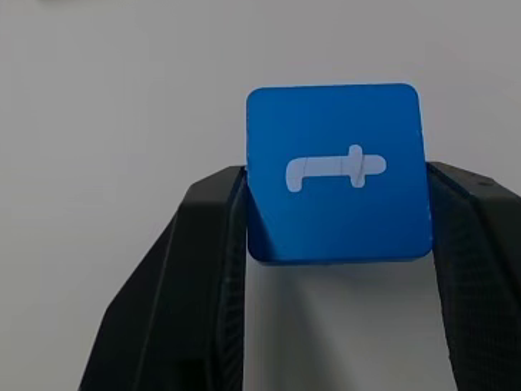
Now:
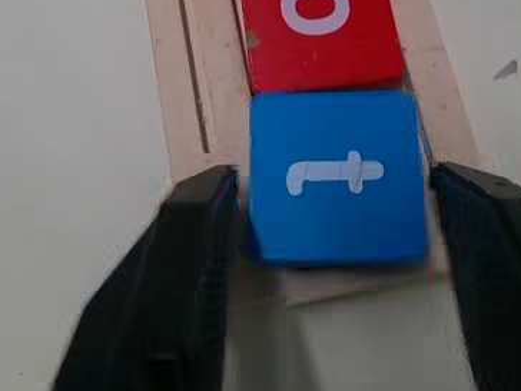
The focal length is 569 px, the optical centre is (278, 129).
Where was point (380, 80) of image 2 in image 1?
moved
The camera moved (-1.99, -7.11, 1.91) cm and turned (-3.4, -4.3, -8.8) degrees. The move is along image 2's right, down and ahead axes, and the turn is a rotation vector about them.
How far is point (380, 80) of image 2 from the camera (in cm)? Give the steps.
Same point in image 1: it moved, so can't triangulate
Depth by eye ≈ 10.6 cm
